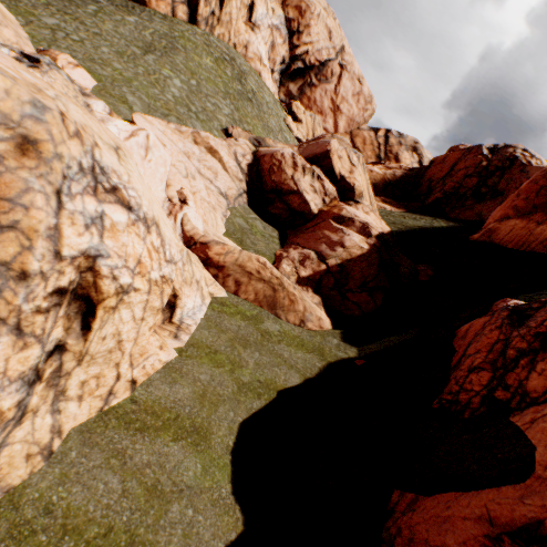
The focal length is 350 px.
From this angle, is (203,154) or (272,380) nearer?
(272,380)

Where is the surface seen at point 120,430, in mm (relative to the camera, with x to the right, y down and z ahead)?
(-3904, 3990, 8812)

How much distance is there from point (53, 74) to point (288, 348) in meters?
12.6

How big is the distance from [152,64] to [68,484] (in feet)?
99.1

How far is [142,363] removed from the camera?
10.1 meters

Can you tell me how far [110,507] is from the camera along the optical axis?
7374 millimetres

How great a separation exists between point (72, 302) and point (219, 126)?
2572 centimetres

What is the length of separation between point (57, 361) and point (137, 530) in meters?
3.97

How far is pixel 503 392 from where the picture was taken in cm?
1002

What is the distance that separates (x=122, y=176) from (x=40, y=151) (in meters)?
1.91

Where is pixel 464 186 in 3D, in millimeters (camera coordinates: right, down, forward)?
(21688, -9813, 40853)

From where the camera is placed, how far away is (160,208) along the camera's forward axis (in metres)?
11.4

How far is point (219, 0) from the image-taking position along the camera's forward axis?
4355 cm

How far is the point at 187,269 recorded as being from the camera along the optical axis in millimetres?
13061

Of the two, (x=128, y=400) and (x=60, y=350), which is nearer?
(x=60, y=350)

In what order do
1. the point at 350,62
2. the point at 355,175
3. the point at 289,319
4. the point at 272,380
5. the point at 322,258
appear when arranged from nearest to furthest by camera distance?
the point at 272,380 < the point at 289,319 < the point at 322,258 < the point at 355,175 < the point at 350,62

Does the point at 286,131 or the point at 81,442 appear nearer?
the point at 81,442

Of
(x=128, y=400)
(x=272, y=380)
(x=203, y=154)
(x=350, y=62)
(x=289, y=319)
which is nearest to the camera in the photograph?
(x=128, y=400)

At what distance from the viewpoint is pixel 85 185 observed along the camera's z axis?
727 cm

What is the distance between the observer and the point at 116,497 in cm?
757

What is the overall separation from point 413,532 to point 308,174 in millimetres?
21958

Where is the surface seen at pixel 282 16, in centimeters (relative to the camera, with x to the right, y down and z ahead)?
(143, -3990, 5722)

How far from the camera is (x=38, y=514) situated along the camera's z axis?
680 centimetres
